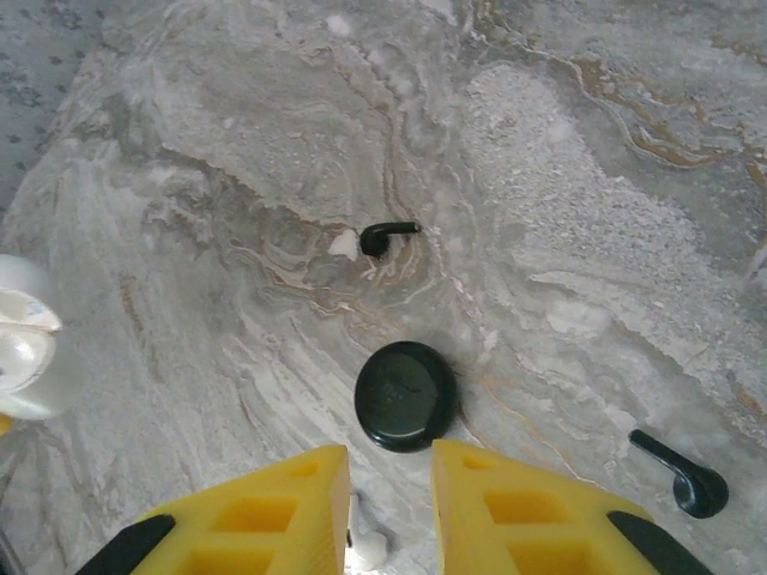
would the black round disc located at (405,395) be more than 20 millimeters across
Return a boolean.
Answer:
True
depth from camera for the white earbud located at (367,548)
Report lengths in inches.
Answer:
8.3
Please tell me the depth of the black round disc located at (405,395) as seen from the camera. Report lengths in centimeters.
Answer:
20.2
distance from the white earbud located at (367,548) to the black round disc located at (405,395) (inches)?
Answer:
2.9
